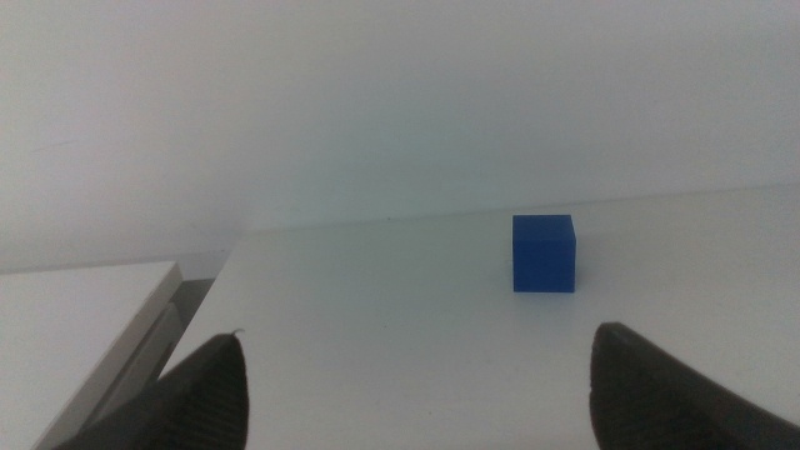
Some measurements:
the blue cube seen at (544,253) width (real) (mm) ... 50
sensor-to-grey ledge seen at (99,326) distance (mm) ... 513
